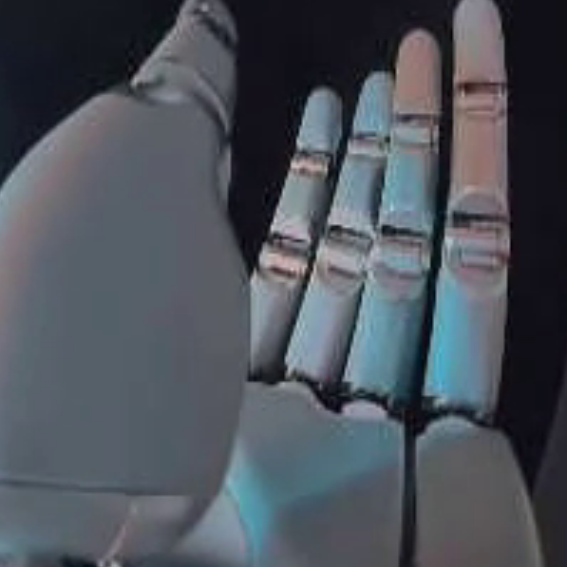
Give me the range from the camera to the spot at pixel (58, 44). Its depth is about 26.8in.
Let me know the depth of the spot at pixel (12, 98). Roughly 27.3in from the viewpoint.
Tell me how far into the scene the spot at pixel (27, 66) sits, measured from the camera. Somewhere near 27.3in.
